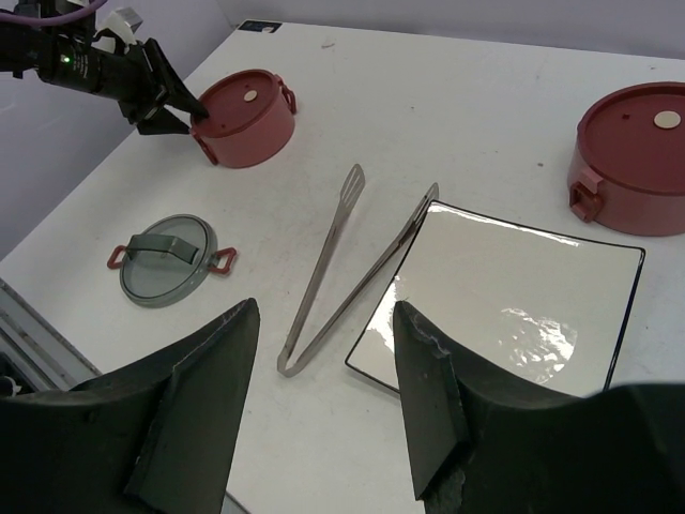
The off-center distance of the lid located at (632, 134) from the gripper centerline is 28.9 centimetres right.
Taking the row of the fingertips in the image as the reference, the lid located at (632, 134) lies above it.
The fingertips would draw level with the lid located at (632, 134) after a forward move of 27.6 centimetres.
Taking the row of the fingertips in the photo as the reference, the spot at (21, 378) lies below it.
